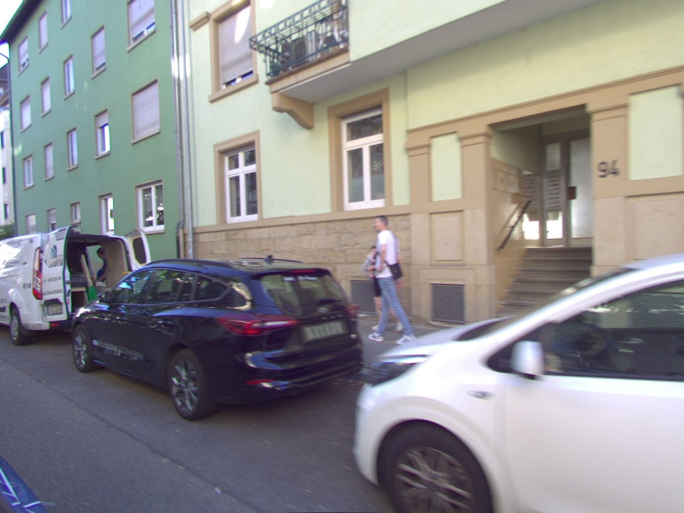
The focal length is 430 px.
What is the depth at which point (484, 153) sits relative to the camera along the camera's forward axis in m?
6.37

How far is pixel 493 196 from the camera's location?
6.55m

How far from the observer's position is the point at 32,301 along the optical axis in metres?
7.11

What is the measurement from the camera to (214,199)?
36.2 ft

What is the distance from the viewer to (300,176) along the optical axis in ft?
29.7

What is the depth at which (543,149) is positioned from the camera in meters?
8.76

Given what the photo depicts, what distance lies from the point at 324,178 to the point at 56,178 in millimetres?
16485

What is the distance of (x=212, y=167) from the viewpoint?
11120mm

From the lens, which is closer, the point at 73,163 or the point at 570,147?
the point at 570,147

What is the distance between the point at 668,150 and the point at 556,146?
3.80 meters

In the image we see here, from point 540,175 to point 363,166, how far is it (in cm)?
365

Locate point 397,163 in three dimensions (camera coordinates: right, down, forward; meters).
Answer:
(0.97, -1.58, 7.44)

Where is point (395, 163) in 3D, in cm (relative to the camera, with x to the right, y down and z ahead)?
(94, -158, 750)

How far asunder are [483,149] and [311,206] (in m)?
3.71

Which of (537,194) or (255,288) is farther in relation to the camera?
(537,194)

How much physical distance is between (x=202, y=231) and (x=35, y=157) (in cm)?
1569

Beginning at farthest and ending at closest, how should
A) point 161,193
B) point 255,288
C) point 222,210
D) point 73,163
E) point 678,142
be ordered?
point 73,163
point 161,193
point 222,210
point 678,142
point 255,288

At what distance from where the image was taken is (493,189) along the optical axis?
21.6 feet

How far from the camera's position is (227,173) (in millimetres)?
11010

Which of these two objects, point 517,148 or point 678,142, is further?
point 517,148

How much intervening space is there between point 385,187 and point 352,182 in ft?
4.03

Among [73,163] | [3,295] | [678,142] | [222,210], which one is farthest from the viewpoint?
[73,163]

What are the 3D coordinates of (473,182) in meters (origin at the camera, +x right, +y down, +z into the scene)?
(1.99, -1.09, 6.48)
